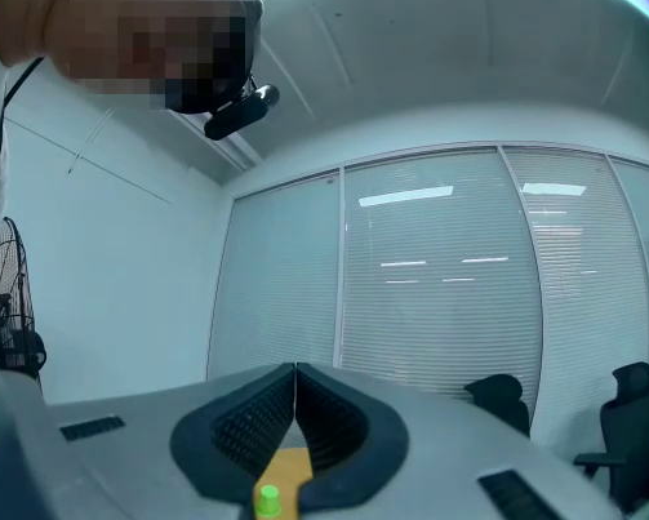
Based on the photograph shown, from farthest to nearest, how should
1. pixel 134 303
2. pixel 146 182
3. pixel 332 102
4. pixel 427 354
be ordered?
pixel 332 102, pixel 146 182, pixel 134 303, pixel 427 354

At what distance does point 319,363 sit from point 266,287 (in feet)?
1.994

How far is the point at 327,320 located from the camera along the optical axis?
1073 mm

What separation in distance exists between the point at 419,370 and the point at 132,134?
2517 mm

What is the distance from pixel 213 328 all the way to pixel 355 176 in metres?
1.578

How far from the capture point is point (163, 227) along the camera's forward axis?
1.229 metres

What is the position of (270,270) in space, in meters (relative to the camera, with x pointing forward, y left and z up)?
(1.310, 0.374, -0.072)

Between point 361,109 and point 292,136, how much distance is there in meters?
0.662

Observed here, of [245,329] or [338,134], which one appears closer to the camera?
[245,329]

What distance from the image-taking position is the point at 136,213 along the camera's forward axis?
103.0 centimetres

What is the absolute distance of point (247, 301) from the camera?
1312 mm

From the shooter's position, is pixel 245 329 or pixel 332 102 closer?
pixel 245 329

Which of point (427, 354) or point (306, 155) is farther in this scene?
point (306, 155)

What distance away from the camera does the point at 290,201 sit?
1412 mm

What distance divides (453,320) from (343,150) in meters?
1.299

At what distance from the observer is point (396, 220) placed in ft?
3.546

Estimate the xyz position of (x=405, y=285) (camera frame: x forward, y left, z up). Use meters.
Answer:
(0.972, -0.416, -0.129)

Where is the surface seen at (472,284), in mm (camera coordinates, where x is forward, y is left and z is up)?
(848, -724, -112)

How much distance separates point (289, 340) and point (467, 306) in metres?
0.977

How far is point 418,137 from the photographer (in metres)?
1.173

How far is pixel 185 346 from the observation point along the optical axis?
1230 mm

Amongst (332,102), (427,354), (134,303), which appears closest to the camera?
(427,354)

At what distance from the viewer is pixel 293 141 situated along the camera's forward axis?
5.270ft
